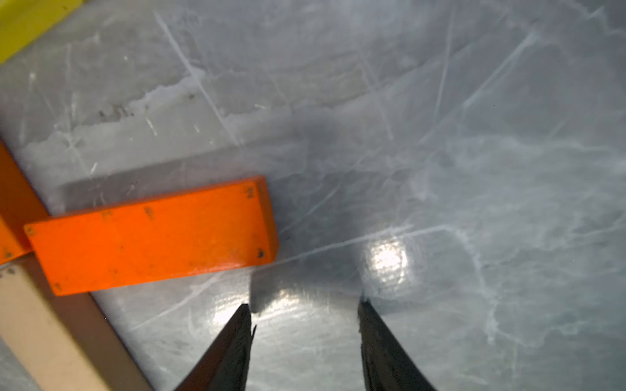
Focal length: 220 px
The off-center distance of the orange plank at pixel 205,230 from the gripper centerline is 0.037m left.
